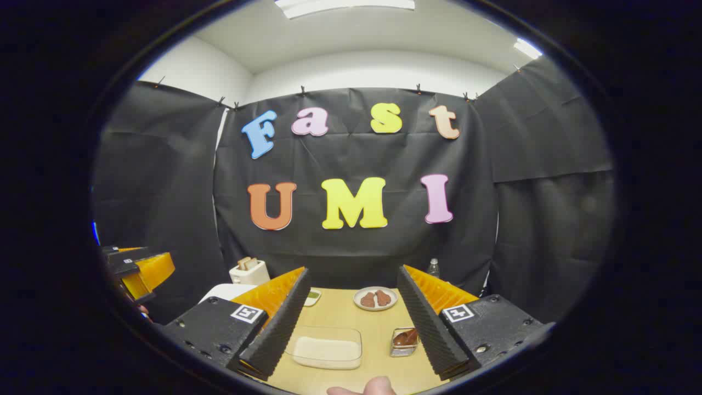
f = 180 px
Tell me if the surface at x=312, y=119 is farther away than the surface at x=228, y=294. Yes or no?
Yes
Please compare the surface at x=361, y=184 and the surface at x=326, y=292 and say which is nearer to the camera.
The surface at x=326, y=292
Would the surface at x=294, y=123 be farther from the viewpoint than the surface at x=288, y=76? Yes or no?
No
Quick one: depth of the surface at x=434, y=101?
Approximately 1.033 meters
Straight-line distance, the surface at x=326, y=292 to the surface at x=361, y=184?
Approximately 0.702 meters
